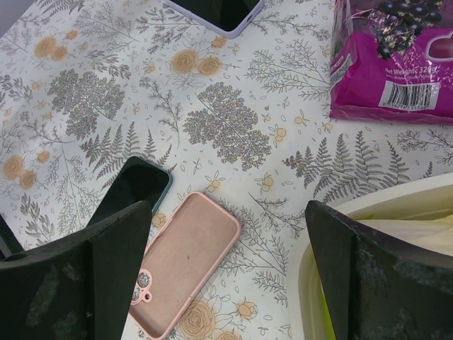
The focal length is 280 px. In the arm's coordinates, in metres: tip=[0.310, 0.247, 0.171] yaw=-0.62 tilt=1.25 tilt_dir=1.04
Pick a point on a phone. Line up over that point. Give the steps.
Phone: at (225, 17)
Where the gripper would land: (266, 242)
Error right in the picture: about -0.036 m
Error up in the picture: about 0.298 m
Picture right, in the arm's axes = (cos(yaw), sin(yaw)) = (cos(-0.62), sin(-0.62)) = (0.814, -0.581)
Picture up, in the arm's axes = (-sin(yaw), cos(yaw)) = (0.581, 0.814)
Move = error right * picture right + error up * picture up = -0.036 * (0.814, -0.581) + 0.298 * (0.581, 0.814) = (0.144, 0.263) m
New position = tip + move = (0.310, 0.247) + (0.144, 0.263) = (0.454, 0.510) m
Distance to move = sqrt(0.144^2 + 0.263^2) = 0.300 m
Lined up already (within 0.02 m)? 0.300 >= 0.02, so no
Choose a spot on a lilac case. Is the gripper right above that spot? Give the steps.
Lilac case: at (233, 33)
Where the gripper would land: (266, 242)
Error right in the picture: about -0.026 m
Error up in the picture: about 0.272 m
Picture right, in the arm's axes = (cos(yaw), sin(yaw)) = (cos(-0.62), sin(-0.62)) = (0.814, -0.581)
Picture up, in the arm's axes = (-sin(yaw), cos(yaw)) = (0.581, 0.814)
Move = error right * picture right + error up * picture up = -0.026 * (0.814, -0.581) + 0.272 * (0.581, 0.814) = (0.137, 0.237) m
New position = tip + move = (0.310, 0.247) + (0.137, 0.237) = (0.447, 0.484) m
Distance to move = sqrt(0.137^2 + 0.237^2) = 0.274 m
Lined up (within 0.02 m)? 0.274 >= 0.02, so no
